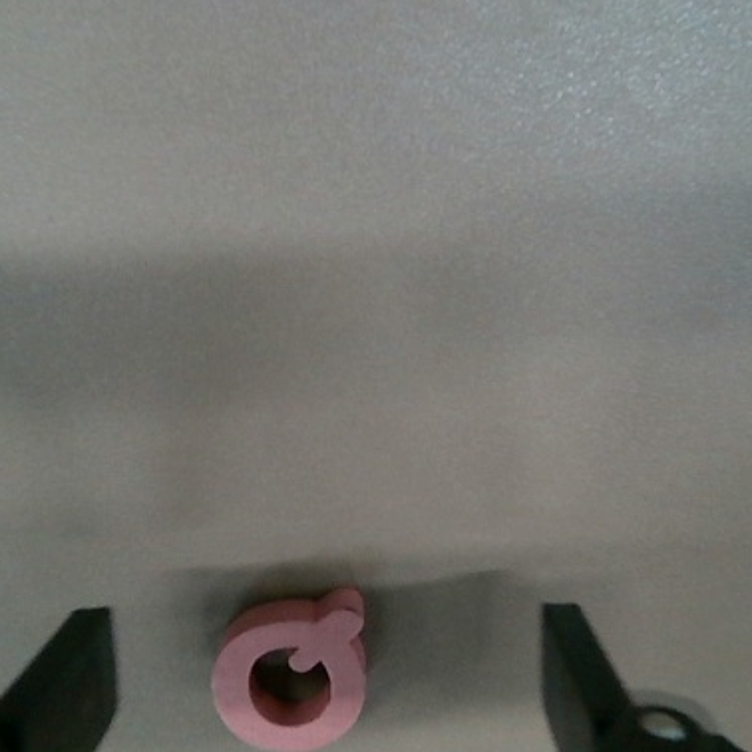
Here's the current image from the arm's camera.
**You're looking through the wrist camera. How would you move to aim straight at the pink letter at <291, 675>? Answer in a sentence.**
You'd go 8mm left and 14mm down.

